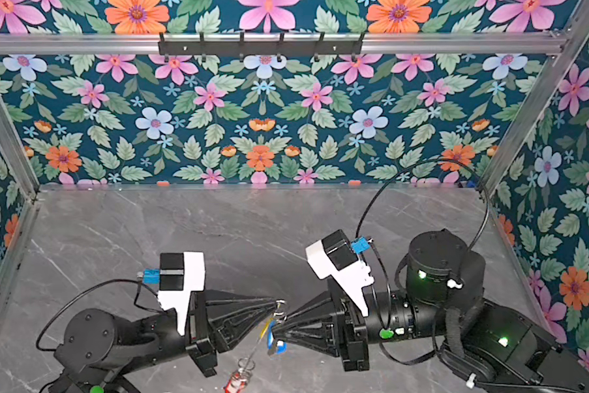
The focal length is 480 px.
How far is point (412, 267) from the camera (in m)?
0.487
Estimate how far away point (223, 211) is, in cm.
118.7
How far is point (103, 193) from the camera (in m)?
1.226
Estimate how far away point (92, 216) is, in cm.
118.3
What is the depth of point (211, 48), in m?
0.936
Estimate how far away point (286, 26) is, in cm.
94.0
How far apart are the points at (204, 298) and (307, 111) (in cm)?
69.4
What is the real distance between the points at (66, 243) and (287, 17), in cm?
69.7
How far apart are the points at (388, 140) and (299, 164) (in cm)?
22.3
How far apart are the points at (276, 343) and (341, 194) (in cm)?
72.9
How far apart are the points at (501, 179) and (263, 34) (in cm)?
72.1
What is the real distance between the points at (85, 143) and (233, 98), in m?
0.381
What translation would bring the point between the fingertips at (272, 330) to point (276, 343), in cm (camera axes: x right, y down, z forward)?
0.6, 1.9, 1.1
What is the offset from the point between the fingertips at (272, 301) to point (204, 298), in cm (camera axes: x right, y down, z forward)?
-7.8, -0.4, -0.6
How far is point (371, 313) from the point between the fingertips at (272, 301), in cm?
10.9
